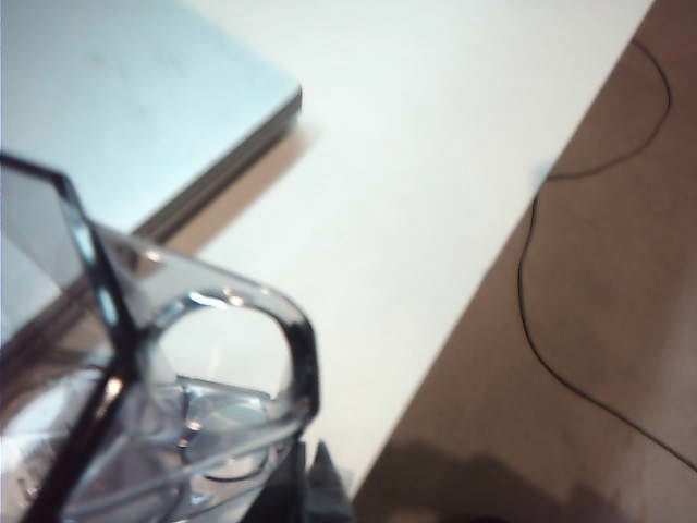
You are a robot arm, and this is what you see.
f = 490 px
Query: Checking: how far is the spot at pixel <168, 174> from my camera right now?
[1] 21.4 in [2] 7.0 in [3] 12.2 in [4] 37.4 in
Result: [2] 7.0 in
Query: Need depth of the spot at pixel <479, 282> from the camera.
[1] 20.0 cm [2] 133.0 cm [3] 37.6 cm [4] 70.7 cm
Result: [1] 20.0 cm
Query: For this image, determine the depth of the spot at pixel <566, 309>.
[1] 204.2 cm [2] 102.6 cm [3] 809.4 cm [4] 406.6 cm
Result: [2] 102.6 cm
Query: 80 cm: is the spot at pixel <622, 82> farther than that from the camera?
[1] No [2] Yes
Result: [2] Yes
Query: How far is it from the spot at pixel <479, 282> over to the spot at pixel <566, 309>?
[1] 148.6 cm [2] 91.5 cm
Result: [2] 91.5 cm
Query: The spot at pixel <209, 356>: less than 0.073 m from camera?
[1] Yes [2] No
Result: [2] No
